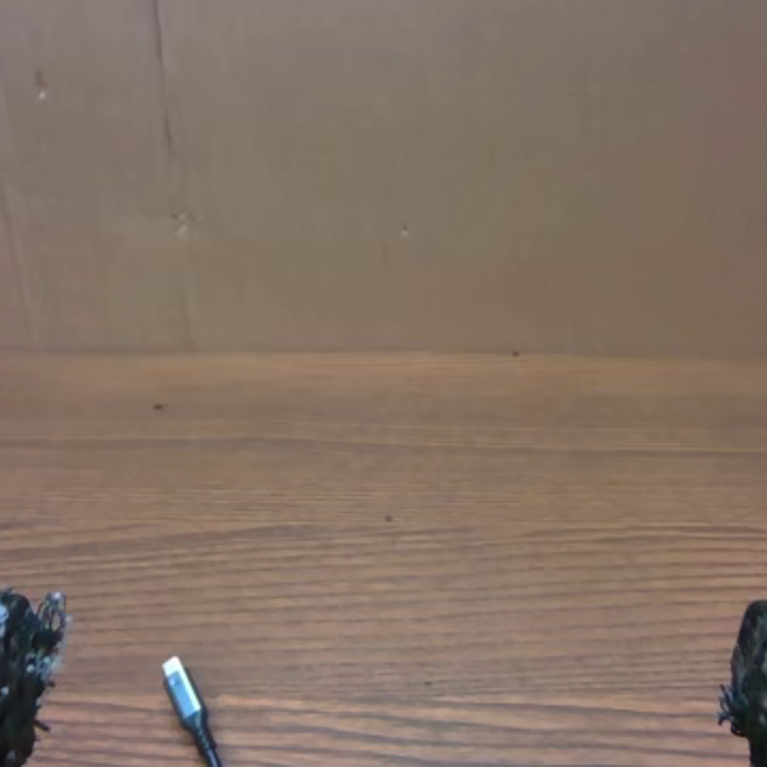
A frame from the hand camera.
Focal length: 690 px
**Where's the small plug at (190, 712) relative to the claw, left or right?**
left

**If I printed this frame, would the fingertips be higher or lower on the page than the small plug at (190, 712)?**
higher

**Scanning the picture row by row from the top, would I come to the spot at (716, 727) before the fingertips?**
no

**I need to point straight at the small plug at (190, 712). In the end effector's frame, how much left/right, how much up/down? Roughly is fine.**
left by 3 inches and down by 7 inches

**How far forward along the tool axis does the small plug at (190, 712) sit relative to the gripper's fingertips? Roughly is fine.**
about 5 inches

